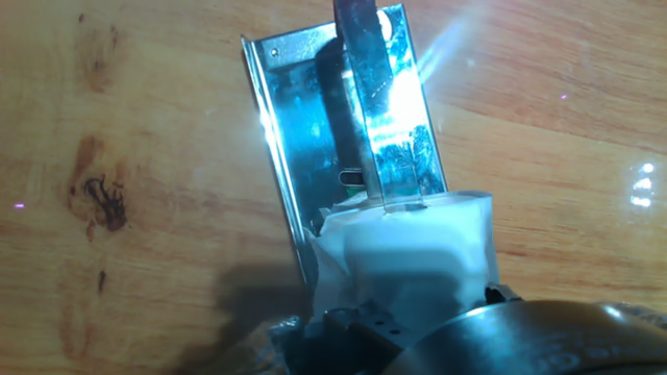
Operator: Guess how far the point at (162, 275) is from the lens. I need it in millimeters.
Robot: 287 mm
Operator: What's the range from the camera to the point at (14, 28)? I need it in millimeters.
Robot: 281 mm
Operator: For my depth test, please say which of the point at (454, 249) and the point at (95, 197) is the farther object.
Robot: the point at (95, 197)
Operator: At what distance from the camera does the point at (648, 193) appear? I need it in millimeters.
Robot: 315 mm
